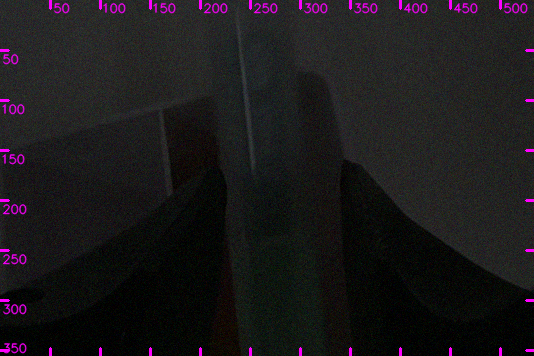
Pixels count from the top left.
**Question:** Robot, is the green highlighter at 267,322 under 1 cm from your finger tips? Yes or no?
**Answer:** no

